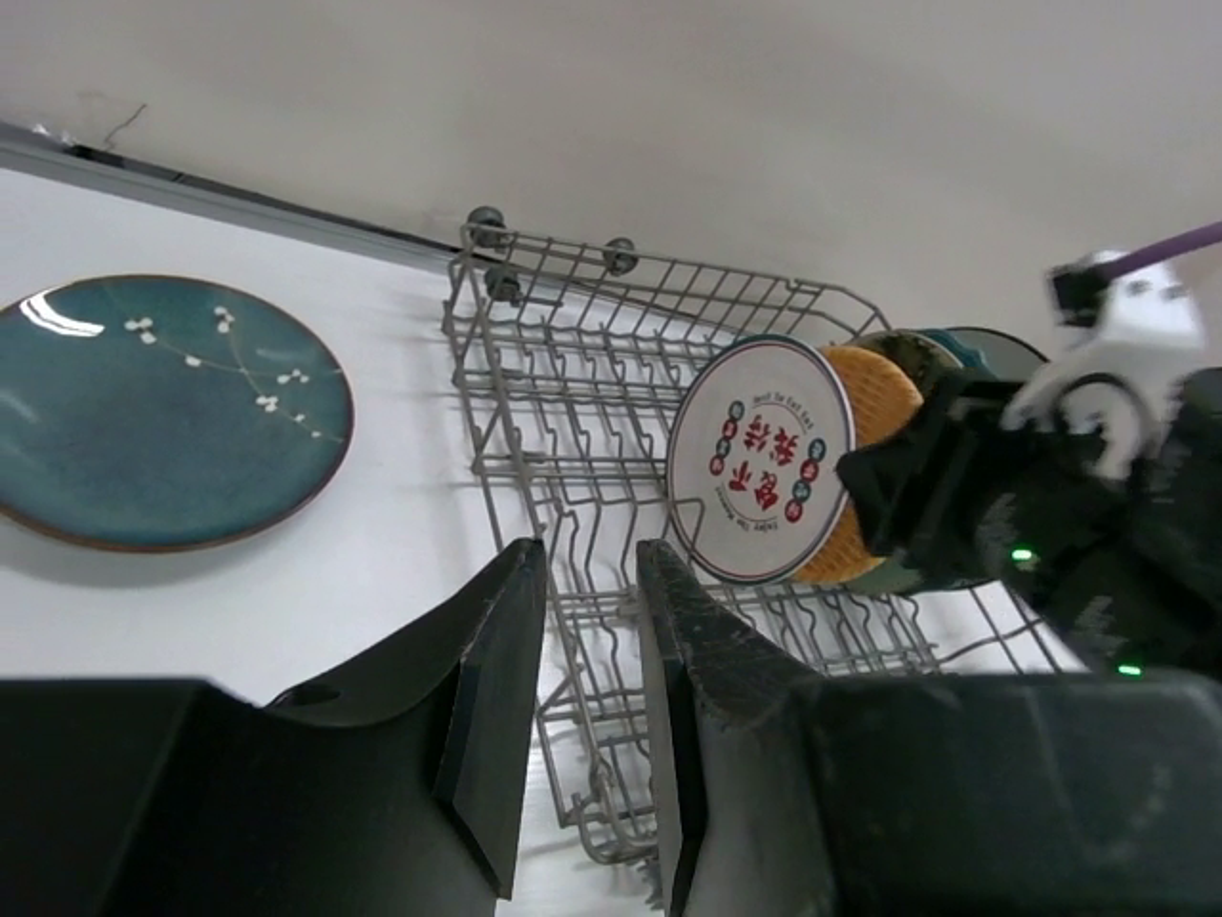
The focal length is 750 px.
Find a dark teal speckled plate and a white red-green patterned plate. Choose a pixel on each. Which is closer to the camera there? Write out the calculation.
Dark teal speckled plate: at (176, 415), depth ≈ 46.3 cm
White red-green patterned plate: at (760, 434), depth ≈ 53.7 cm
Compare the depths: 46.3 < 53.7
Closer: dark teal speckled plate
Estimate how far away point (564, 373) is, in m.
0.634
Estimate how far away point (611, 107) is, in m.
0.604
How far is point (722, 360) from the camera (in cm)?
56.3
